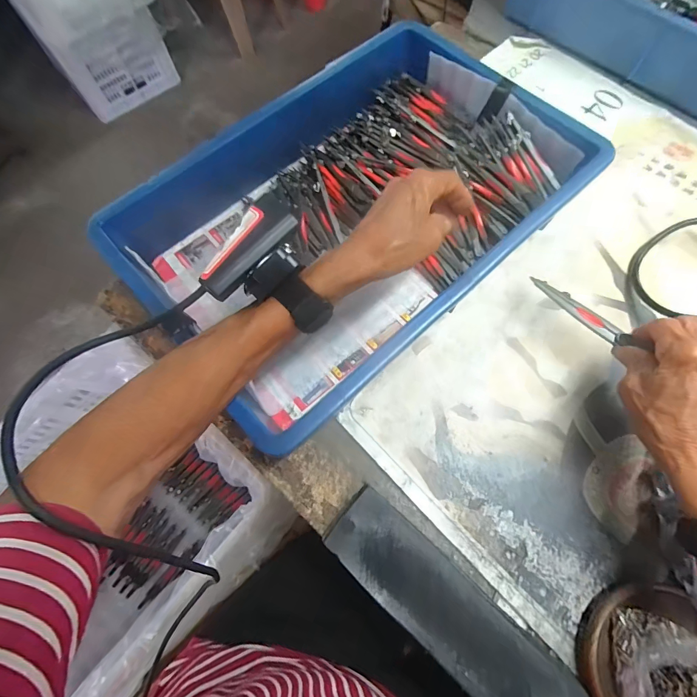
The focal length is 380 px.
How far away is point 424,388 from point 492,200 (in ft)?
0.664

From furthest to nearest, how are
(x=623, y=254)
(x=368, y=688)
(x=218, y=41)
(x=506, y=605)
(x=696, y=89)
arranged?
1. (x=218, y=41)
2. (x=696, y=89)
3. (x=623, y=254)
4. (x=368, y=688)
5. (x=506, y=605)

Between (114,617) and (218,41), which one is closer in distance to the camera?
(114,617)

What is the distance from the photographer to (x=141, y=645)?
0.413m

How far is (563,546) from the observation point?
12.26 inches

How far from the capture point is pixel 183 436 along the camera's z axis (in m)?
0.227

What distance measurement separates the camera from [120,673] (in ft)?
1.322

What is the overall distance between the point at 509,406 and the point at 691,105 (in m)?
0.451

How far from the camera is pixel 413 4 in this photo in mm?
938

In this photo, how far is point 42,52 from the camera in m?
1.093

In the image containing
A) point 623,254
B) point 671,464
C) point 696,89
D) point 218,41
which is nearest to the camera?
point 671,464

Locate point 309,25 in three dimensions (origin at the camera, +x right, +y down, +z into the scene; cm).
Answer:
(-15.7, -131.7, 153.3)

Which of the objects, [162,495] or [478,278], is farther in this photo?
[162,495]

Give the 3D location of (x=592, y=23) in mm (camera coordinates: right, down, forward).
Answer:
(307, -409, 473)

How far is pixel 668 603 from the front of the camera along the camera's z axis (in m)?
0.283

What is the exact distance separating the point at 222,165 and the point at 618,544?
0.527m

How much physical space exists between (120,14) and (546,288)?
4.701 feet

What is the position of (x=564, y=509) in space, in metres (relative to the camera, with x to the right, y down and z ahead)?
(0.185, 0.138, 0.323)

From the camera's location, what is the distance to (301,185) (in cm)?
41.4

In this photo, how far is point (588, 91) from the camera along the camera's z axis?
0.487 metres

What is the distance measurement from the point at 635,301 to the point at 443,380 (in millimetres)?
219

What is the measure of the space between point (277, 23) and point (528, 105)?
4.989ft

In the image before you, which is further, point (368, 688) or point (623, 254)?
point (623, 254)
